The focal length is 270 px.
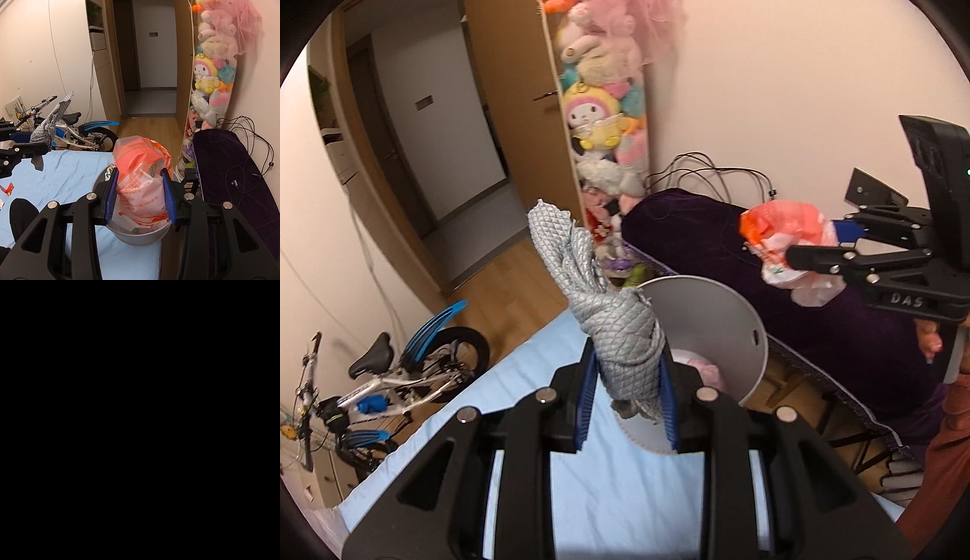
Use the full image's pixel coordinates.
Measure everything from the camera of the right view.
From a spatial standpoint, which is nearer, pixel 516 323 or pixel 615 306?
pixel 615 306

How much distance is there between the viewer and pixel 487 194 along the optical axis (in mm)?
2560

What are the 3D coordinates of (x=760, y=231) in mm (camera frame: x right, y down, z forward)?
(94, -34, 168)

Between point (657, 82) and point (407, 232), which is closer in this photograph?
point (657, 82)

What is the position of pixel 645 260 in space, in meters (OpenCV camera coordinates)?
(0.056, -0.059, 0.799)

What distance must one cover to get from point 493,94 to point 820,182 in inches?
61.09

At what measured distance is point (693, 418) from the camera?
7.0 centimetres

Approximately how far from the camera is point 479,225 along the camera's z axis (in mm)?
2122

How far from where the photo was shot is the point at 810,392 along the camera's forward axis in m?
0.825

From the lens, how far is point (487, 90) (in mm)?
1058

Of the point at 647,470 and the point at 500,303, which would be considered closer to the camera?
the point at 647,470

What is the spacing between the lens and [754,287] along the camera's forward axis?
0.547 metres

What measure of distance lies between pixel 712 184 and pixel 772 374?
737 millimetres

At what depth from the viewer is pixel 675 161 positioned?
32.17 inches

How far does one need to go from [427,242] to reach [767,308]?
2.869 metres

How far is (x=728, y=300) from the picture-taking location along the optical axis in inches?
15.06

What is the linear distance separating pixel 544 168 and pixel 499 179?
70.92 inches
